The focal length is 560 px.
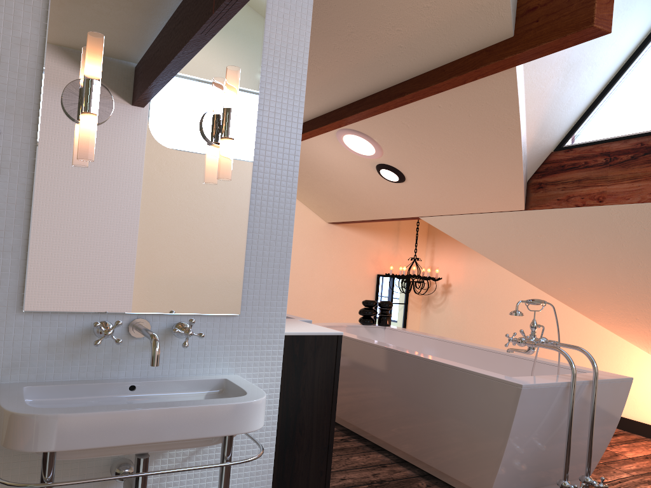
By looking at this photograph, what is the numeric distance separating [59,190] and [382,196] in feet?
10.9

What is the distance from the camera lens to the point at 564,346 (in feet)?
9.16

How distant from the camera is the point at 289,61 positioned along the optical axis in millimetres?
1849

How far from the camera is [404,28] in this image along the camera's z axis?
2629 millimetres

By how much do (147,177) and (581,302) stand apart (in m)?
3.10

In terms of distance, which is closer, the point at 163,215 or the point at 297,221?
the point at 163,215

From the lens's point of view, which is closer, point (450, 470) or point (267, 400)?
point (267, 400)

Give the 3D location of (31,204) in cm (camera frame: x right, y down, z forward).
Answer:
(-78, -16, 148)

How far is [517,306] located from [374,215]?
2375mm

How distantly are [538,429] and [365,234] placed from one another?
12.3 feet

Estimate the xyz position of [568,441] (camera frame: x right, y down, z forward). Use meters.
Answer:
(1.11, 0.80, 2.58)

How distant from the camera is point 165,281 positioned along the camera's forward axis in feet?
5.40

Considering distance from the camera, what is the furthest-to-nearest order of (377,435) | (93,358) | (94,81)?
(377,435) > (93,358) > (94,81)

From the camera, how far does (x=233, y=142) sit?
1.65 metres

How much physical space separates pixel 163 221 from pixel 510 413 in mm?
1747

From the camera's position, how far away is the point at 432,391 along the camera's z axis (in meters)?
2.96

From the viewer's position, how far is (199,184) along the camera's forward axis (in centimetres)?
169

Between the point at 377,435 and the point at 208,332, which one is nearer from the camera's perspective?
the point at 208,332

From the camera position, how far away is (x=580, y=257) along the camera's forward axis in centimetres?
350

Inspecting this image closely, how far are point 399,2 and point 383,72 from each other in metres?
0.55

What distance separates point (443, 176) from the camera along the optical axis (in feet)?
12.4

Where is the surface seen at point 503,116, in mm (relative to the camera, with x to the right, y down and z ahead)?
(916, -773, 2903)

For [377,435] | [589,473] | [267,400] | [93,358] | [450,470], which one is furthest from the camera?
[377,435]
